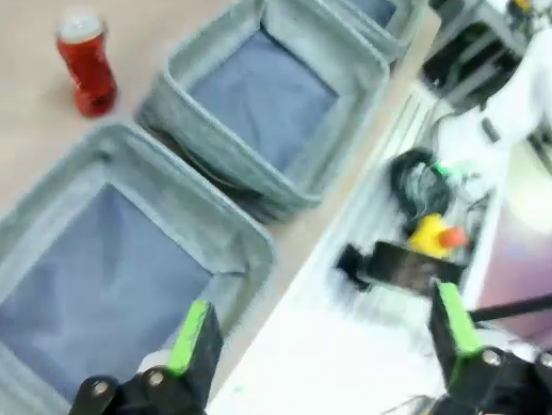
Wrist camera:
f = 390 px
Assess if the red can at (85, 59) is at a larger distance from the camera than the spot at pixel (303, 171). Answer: No.
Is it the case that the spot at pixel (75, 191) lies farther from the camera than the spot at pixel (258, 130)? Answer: No.
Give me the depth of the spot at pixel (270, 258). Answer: 0.375 meters.
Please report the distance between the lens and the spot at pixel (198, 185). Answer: 0.361 meters.
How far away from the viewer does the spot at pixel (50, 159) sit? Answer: 0.376 meters.
